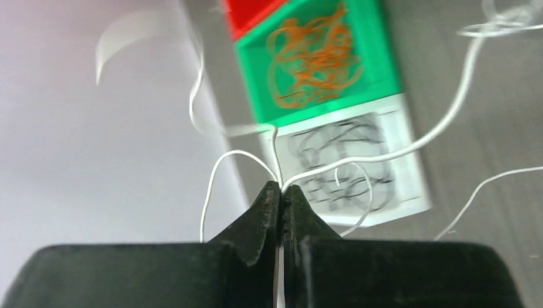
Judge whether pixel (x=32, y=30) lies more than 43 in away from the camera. no
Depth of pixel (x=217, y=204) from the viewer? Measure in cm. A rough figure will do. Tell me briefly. Pixel (x=217, y=204) has a depth from the camera of 67 cm.
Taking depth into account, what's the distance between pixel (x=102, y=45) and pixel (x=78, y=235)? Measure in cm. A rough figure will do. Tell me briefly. The straight-line distance between pixel (x=102, y=45) and pixel (x=78, y=235) is 34 cm.
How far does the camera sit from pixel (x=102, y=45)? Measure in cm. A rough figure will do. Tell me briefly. The depth of pixel (x=102, y=45) is 62 cm.
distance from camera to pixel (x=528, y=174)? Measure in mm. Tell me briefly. Measured from the camera, pixel (x=528, y=174) is 274 mm away.
